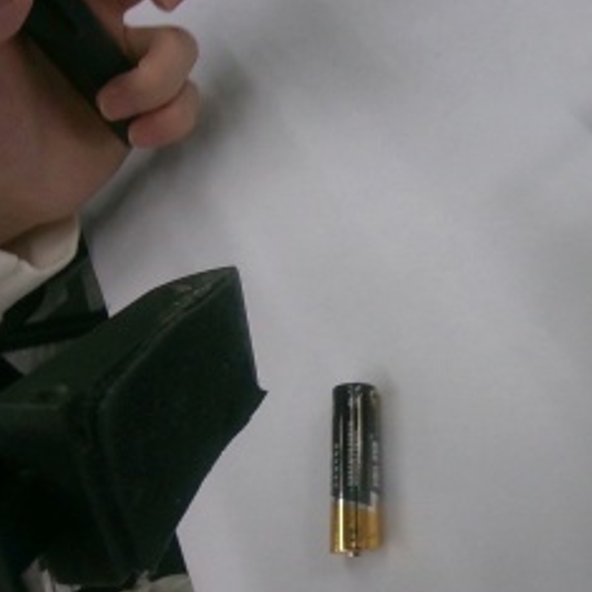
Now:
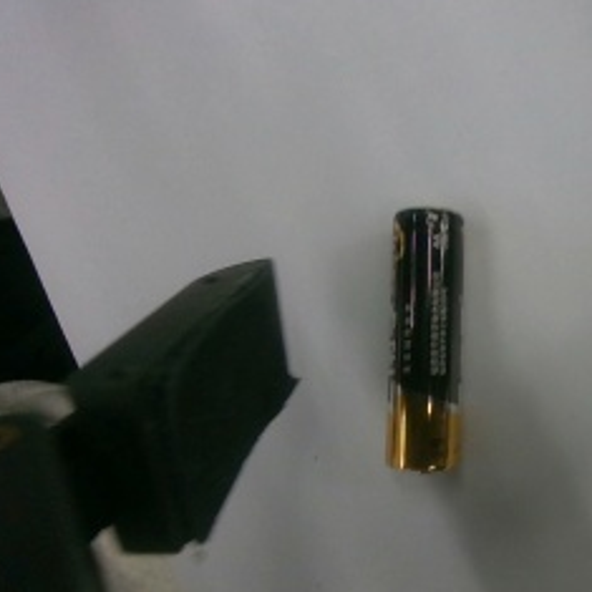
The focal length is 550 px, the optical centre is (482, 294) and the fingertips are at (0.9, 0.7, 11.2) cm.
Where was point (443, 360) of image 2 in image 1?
[357, 475]
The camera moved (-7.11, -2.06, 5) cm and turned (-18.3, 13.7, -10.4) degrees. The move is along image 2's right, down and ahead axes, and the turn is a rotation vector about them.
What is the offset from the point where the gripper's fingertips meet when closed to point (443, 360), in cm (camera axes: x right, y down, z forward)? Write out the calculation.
In image 1: (357, 475)
Lens distortion: small
Corrected for the turn = (357, 475) rotated by (18.3, -13.7, 10.4) degrees = (200, 263)
Disparity in x = 200 - 443 = -243 px
Pixels from centre = 200 - 482 = -282 px
Depth = (focal length * move right - pixels from centre * move ahead) / disparity = (550 * (-7.11) - (-282) * 5) / (-243) = (-3910.5 - (-1410)) / (-243) = -2500.5 / (-243) = 10.3 cm
Right of the camera = (x - centre x) * depth / focal length = (443 - 482) * 10.3 / 550 = -0.7 cm
Down from the camera = (y - centre y) * depth / focal length = (360 - 294) * 10.3 / 550 = 1.2 cm
From the fingertips = (right, down, depth) - fingertips = (-0.7, 1.2, 10.3) - (0.9, 0.7, 11.2) = (-1.6, 0.5, -0.9) cm
Is that point where the fingertips would close? yes
